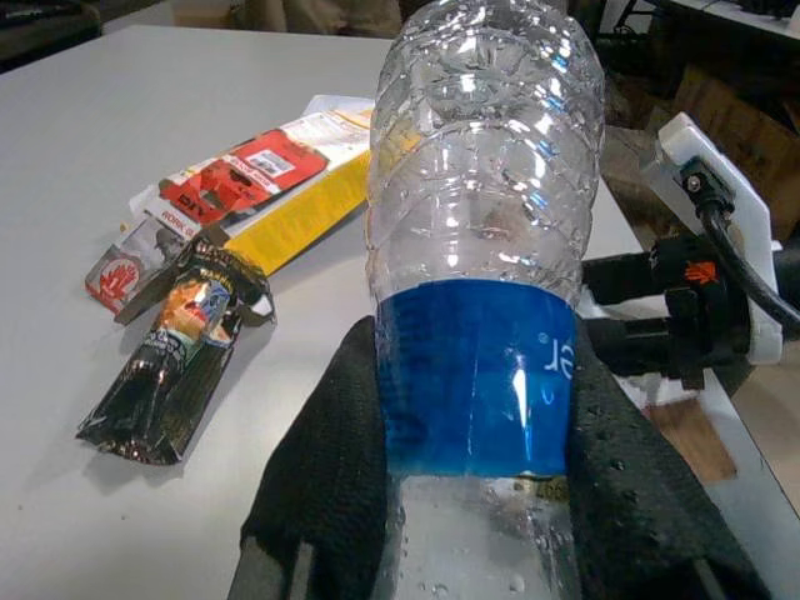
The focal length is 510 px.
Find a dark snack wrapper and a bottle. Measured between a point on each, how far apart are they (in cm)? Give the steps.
Dark snack wrapper: at (175, 350), depth ≈ 21.5 cm
Bottle: at (481, 200), depth ≈ 8.1 cm
Gap across the image ≈ 11.4 cm
Depth gap = 21.5 - 8.1 = 13.4 cm
Straight-line distance = √(gap across the image² + depth gap²) = √(11.4² + 13.4²) = 17.6 cm
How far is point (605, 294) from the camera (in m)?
0.28
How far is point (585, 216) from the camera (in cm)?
9.5
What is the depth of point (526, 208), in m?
0.08
